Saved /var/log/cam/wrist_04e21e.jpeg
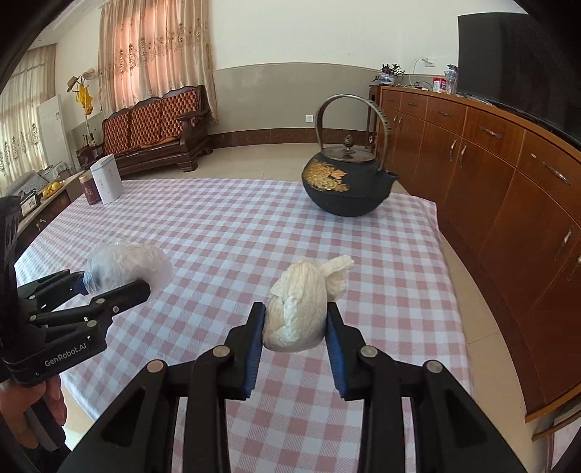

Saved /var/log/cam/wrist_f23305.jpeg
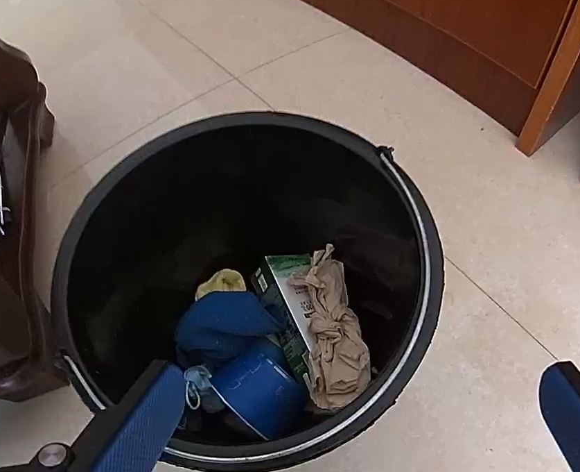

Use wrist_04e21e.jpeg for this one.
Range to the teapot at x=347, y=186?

29.3cm

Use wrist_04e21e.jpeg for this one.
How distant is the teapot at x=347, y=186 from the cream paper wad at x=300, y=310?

23.9cm

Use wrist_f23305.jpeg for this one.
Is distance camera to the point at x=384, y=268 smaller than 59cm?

Yes

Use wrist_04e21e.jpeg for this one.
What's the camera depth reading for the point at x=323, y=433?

12.9cm

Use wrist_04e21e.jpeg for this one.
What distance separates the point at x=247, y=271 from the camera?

26.8cm

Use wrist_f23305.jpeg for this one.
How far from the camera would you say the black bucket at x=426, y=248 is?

23.3cm

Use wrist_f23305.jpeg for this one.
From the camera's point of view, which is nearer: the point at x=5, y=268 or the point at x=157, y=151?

The point at x=157, y=151

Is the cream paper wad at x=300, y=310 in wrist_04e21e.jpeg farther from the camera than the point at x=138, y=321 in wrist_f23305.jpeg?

No

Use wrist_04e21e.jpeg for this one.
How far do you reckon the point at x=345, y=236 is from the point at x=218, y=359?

27.2cm

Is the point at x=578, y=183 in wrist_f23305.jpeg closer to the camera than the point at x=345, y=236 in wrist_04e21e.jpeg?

No

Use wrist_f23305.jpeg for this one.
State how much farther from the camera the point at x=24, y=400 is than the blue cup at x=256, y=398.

11.5cm

